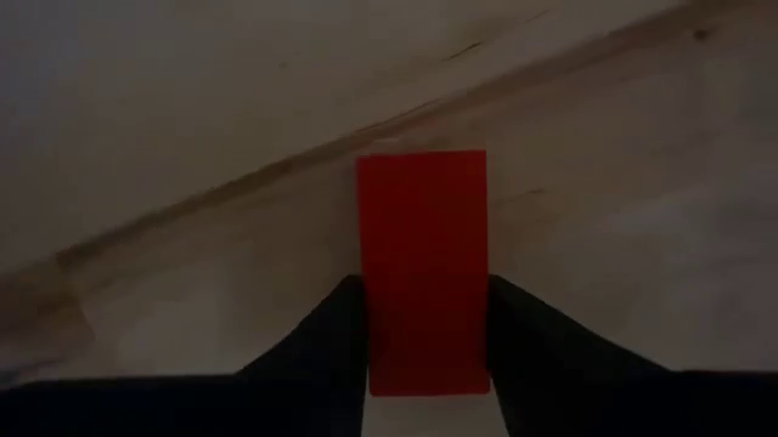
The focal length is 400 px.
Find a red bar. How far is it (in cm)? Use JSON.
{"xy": [423, 267], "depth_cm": 8.8}
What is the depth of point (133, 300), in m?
0.106
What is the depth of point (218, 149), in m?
0.100
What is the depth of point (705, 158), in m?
0.096
